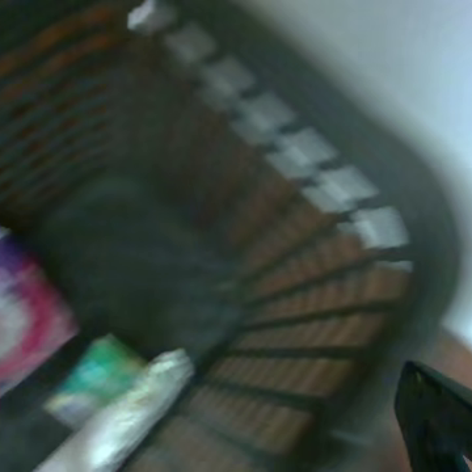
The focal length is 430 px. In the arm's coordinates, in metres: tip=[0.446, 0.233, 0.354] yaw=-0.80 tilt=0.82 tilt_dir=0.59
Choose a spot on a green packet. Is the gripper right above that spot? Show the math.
Green packet: at (109, 367)
Where the gripper would land: (124, 389)
Gap right in the picture ~ -0.015 m
Gap up in the picture ~ 0.017 m
Picture right, in the arm's axes = (cos(yaw), sin(yaw)) = (cos(-0.80), sin(-0.80)) = (0.697, -0.717)
Picture up, in the arm's axes = (-sin(yaw), cos(yaw)) = (0.717, 0.697)
Move = gap right * picture right + gap up * picture up = -0.015 * (0.697, -0.717) + 0.017 * (0.717, 0.697) = (0.002, 0.023) m
Goal = tip + move = (0.446, 0.233) + (0.002, 0.023) = (0.448, 0.256) m
Distance to move = sqrt(0.002**2 + 0.023**2) = 0.023 m
Lined up (within 0.02 m)? 0.023 >= 0.02, so no
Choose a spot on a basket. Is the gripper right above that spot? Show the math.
Basket: at (230, 215)
Where the gripper would land: (124, 389)
Gap right in the picture ~ 0.083 m
Gap up in the picture ~ 0.150 m
Picture right, in the arm's axes = (cos(yaw), sin(yaw)) = (cos(-0.80), sin(-0.80)) = (0.697, -0.717)
Picture up, in the arm's axes = (-sin(yaw), cos(yaw)) = (0.717, 0.697)
Move = gap right * picture right + gap up * picture up = 0.083 * (0.697, -0.717) + 0.150 * (0.717, 0.697) = (0.165, 0.045) m
Goal = tip + move = (0.446, 0.233) + (0.165, 0.045) = (0.611, 0.278) m
Distance to move = sqrt(0.165**2 + 0.045**2) = 0.171 m
Lined up (within 0.02 m)? 0.171 >= 0.02, so no
